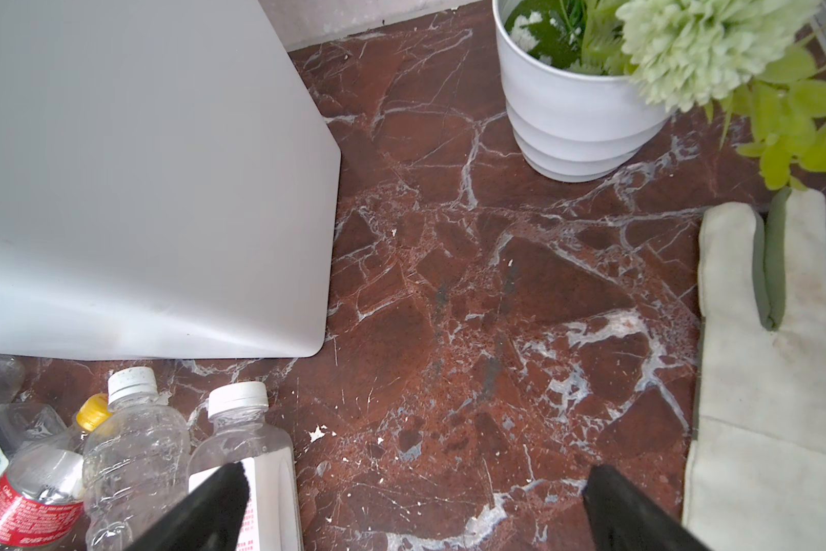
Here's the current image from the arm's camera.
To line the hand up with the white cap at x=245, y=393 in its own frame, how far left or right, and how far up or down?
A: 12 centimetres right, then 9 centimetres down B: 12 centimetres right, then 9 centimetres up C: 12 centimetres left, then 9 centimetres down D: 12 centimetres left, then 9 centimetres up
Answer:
C
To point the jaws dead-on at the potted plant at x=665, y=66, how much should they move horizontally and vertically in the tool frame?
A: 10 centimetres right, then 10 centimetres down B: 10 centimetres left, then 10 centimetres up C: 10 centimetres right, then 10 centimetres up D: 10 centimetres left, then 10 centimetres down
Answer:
C
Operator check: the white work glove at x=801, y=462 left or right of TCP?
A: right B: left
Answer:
A
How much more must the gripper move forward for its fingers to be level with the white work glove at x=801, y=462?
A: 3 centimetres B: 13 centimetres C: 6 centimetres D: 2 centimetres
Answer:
C
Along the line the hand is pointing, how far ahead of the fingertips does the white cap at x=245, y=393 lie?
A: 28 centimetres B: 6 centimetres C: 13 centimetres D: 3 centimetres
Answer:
C
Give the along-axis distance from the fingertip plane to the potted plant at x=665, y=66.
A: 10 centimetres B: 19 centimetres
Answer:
A
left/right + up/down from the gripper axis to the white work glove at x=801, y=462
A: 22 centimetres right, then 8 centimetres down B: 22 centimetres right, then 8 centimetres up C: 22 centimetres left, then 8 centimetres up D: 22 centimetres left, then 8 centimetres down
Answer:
A
